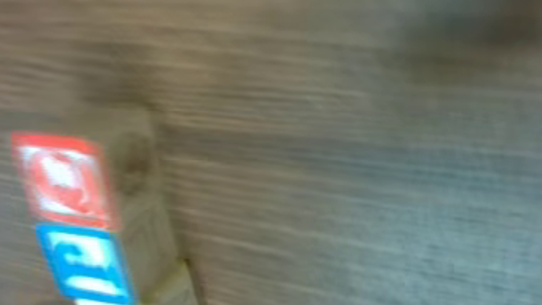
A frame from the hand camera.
camera to point [56, 214] longer than camera to point [448, 23]?
A. Yes
B. No
Answer: A.
Give me the range from the camera to point [317, 167].
A. 15 cm
B. 21 cm
C. 10 cm
D. 29 cm
Answer: A.
Could you estimate how far point [208, 244] is from the camera?
A. 18 cm
B. 12 cm
Answer: A.
Can you see whether point [538, 282] or point [185, 124] is farther from the camera?
A. point [538, 282]
B. point [185, 124]
Answer: B.
Between point [317, 167] and point [208, 244], what's the distance?
A. 22 cm
B. 3 cm
C. 11 cm
D. 5 cm
Answer: D.
does point [148, 261] exceed 7 cm in distance from the camera
A. No
B. Yes
Answer: B.
how far away is point [538, 282] from point [185, 124]
A. 22 cm
B. 11 cm
Answer: B.
